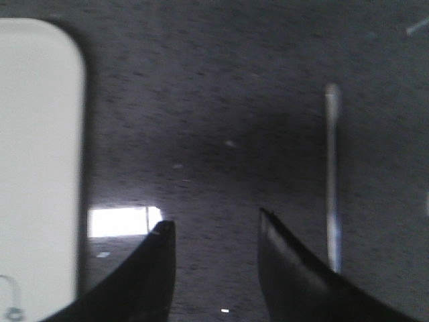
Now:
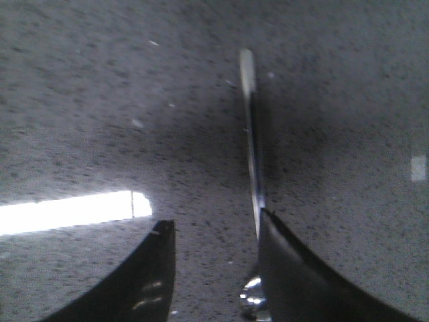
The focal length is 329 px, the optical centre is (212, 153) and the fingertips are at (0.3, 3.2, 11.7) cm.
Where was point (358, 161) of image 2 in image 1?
out of view
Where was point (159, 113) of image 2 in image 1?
[251, 136]
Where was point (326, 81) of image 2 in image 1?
[400, 115]
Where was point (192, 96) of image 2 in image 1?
[281, 122]
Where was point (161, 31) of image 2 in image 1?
[262, 64]
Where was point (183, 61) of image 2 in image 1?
[276, 91]
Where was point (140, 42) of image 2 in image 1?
[240, 73]
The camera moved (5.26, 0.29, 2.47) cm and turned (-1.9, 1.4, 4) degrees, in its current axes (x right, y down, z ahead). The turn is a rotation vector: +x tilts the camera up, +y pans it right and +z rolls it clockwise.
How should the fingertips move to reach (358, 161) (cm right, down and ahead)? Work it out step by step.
In image 1: out of view, so can't triangulate
Depth by eye ≈ 22.3 cm
Right of the camera = (x - centre x) · depth / focal length = (358 - 212) · 22.3 / 329 = 9.9 cm
Down from the camera = (y - centre y) · depth / focal length = (161 - 153) · 22.3 / 329 = 0.5 cm
From the fingertips = (right, down, depth) - fingertips = (9.9, 0.5, 22.3) - (0.3, 3.2, 11.7) = (9.6, -2.7, 10.6) cm
Between the fingers? no
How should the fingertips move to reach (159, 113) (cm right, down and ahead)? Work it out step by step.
In image 1: (251, 136)
Lens distortion: small
Without the rotation = (251, 136) rotated by (1.9, -1.4, -4) degrees = (241, 123)
Disparity in x = 241 - 159 = 82 px
Pixels from centre = 241 - 212 = 29 px
Depth = (focal length · move right - pixels from centre · move ahead) / disparity = (329 · 5.26 - 29 · 2.47) / 82 = (1730.54 - 71.63) / 82 = 1658.91 / 82 = 20.2 cm
Right of the camera = (x - centre x) · depth / focal length = (159 - 212) · 20.2 / 329 = -3.3 cm
Down from the camera = (y - centre y) · depth / focal length = (113 - 153) · 20.2 / 329 = -2.5 cm
From the fingertips = (right, down, depth) - fingertips = (-3.3, -2.5, 20.2) - (0.3, 3.2, 11.7) = (-3.6, -5.7, 8.5) cm
Between the fingers? no
